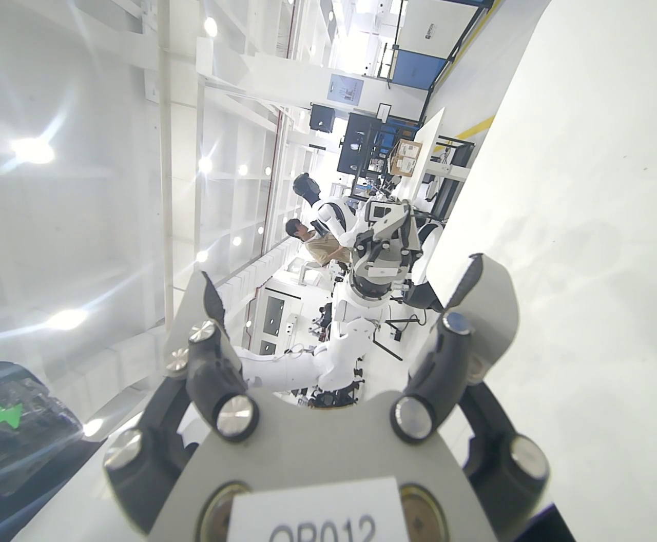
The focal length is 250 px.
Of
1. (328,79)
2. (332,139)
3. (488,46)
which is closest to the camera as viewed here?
(488,46)

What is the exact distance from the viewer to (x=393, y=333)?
3041mm

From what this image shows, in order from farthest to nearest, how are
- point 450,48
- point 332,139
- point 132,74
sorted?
point 332,139, point 450,48, point 132,74

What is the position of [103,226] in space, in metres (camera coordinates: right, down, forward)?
(-2.906, -0.400, 2.858)

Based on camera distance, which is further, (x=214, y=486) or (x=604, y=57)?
(x=604, y=57)

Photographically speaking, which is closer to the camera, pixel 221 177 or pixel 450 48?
pixel 450 48

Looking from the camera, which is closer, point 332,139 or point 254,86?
point 254,86

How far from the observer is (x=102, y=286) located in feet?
9.952

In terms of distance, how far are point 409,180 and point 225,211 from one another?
402.9cm

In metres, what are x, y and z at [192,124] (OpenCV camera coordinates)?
(-2.032, -1.916, 3.286)

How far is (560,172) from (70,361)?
4.708 metres

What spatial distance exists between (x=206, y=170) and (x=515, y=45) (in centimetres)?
423.6

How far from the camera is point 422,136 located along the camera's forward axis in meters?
1.682

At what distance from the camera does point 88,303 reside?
9.540ft

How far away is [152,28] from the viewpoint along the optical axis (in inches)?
112.06

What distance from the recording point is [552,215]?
28.5 centimetres

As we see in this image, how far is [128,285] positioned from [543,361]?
14.905ft

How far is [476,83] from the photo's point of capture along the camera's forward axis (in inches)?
96.11

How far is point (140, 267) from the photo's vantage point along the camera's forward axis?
3491mm

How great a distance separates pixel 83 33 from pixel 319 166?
12.021ft

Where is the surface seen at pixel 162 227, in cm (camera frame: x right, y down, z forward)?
(-272.9, -48.6, 365.0)

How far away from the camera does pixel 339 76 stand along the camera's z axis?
3828mm

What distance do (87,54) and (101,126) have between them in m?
0.651
